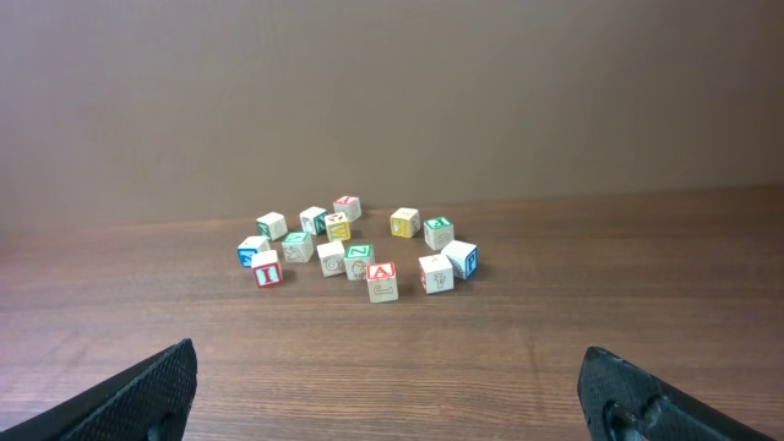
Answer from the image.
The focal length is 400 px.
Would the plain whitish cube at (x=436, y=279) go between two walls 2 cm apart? No
